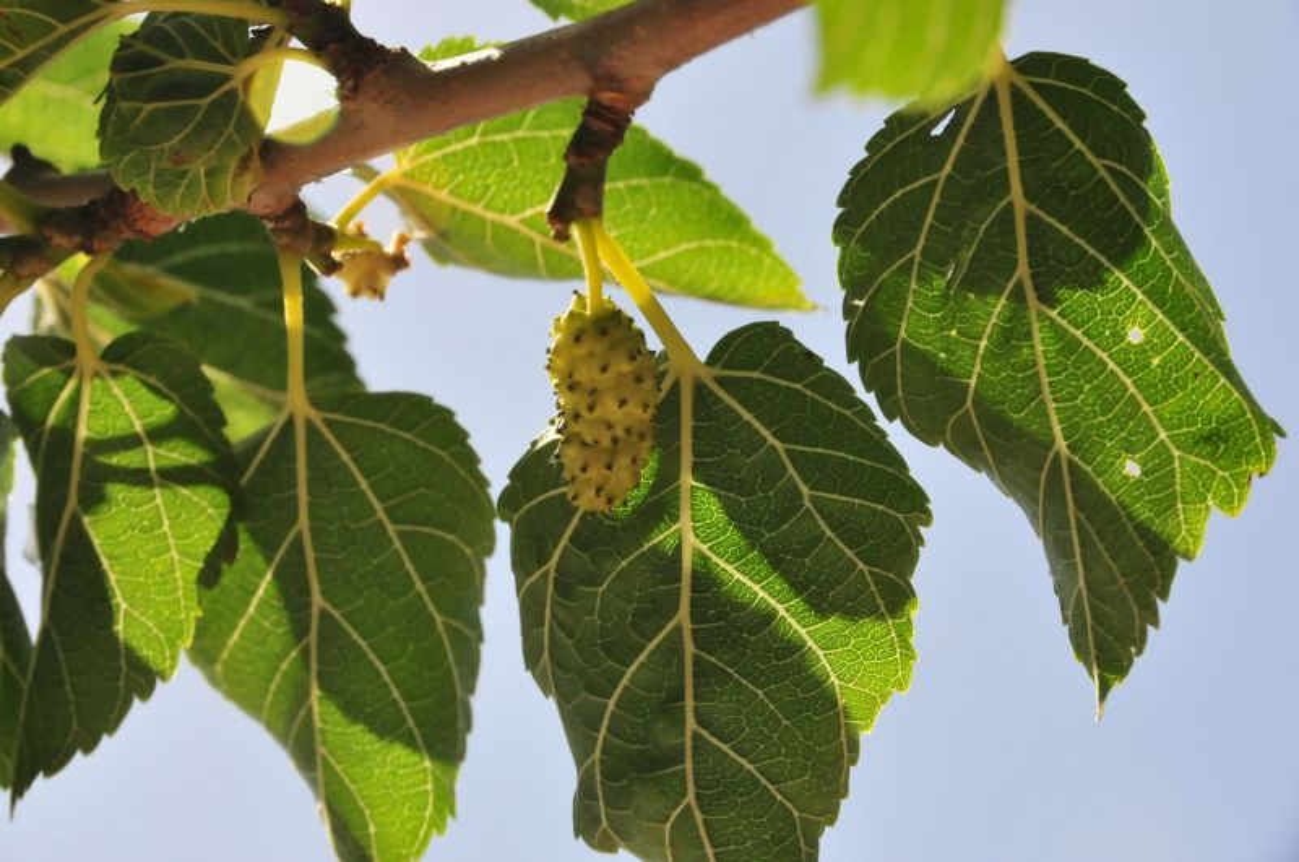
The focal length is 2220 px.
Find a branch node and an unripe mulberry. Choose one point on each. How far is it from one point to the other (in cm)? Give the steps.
Branch node: at (588, 161), depth ~ 23.2 cm
Unripe mulberry: at (603, 401), depth ~ 23.5 cm
Gap in the image plane ~ 2.5 cm
Depth gap = 23.5 - 23.2 = 0.3 cm
Straight-line distance = sqrt(gap in the image plane**2 + depth gap**2) = sqrt(2.5**2 + 0.3**2) = 2.5 cm
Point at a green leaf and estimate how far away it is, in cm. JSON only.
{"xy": [1054, 331], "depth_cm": 23.5}
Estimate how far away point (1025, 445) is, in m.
0.24
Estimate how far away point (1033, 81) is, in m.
0.23
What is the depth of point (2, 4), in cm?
22.1
